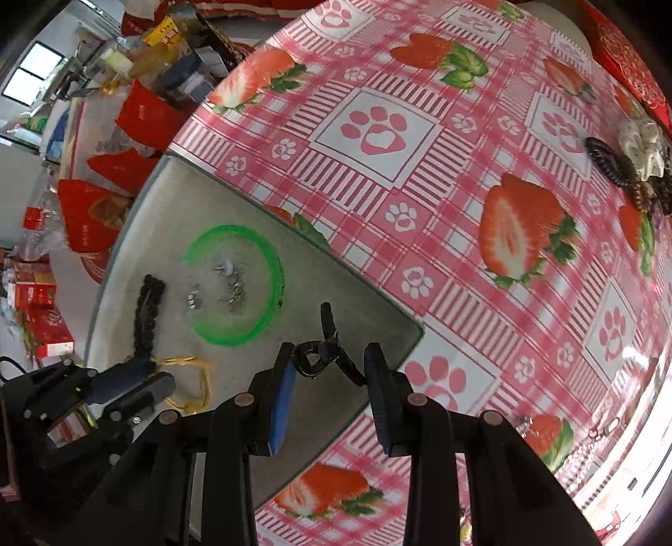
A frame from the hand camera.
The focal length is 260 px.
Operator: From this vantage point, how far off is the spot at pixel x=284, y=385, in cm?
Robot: The spot at pixel x=284, y=385 sits about 9.3 cm away.
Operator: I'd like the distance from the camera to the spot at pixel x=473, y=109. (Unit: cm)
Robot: Approximately 14.2 cm.
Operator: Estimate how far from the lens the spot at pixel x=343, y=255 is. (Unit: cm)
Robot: Maybe 15.8 cm.
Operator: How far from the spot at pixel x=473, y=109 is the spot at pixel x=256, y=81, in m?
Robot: Straight line: 0.182 m.
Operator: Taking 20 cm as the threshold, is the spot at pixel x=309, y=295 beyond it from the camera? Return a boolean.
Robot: False
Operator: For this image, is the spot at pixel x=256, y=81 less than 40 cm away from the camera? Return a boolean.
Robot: True
